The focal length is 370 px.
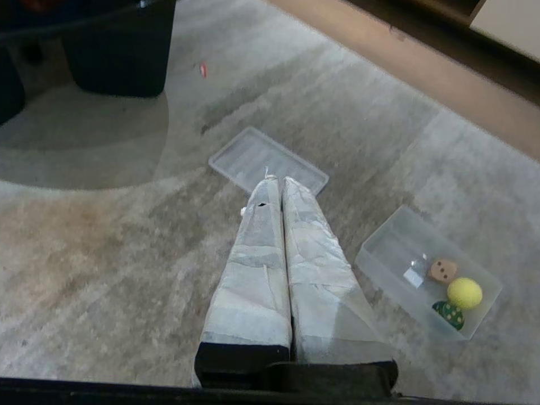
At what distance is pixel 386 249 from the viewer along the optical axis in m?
0.890

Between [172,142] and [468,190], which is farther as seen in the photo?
[468,190]

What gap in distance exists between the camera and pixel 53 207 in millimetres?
785

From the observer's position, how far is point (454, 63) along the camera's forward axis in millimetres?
1488

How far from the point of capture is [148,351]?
0.656 meters

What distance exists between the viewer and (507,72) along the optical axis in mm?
1518

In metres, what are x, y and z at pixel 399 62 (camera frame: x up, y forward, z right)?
(0.528, 1.414, 0.487)

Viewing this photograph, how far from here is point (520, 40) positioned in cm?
136.7

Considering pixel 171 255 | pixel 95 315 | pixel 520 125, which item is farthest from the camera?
pixel 520 125

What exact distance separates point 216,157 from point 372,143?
474 millimetres

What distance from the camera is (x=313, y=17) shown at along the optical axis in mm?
1501

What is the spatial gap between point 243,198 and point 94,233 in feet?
1.132

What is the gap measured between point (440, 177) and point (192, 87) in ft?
2.559

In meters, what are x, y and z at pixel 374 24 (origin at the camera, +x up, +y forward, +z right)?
(0.745, 1.560, 0.435)

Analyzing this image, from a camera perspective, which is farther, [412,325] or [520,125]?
[520,125]

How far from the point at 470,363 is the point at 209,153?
766 mm

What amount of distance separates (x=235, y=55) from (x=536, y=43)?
1.058 meters

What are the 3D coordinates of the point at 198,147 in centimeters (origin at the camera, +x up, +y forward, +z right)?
(14.8, 97.0, -19.5)

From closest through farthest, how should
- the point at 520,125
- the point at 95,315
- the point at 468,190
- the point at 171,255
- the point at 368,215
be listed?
the point at 95,315 → the point at 171,255 → the point at 368,215 → the point at 468,190 → the point at 520,125

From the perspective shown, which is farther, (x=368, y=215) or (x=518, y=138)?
(x=518, y=138)

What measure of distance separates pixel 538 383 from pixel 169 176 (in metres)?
0.924

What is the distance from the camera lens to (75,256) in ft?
2.398

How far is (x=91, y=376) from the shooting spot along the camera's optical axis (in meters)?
0.613
